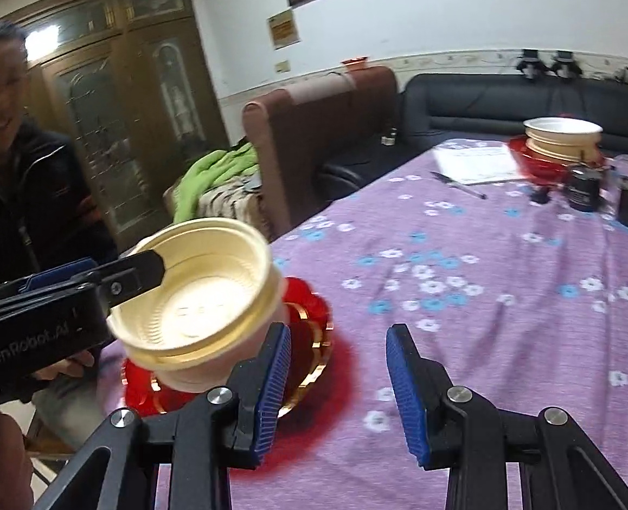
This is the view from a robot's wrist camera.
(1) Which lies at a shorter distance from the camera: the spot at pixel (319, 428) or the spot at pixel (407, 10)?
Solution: the spot at pixel (319, 428)
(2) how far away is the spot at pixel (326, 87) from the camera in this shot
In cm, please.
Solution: 145.7cm
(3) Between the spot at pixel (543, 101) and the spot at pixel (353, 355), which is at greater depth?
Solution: the spot at pixel (543, 101)
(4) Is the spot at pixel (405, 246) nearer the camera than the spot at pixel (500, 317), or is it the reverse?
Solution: the spot at pixel (500, 317)
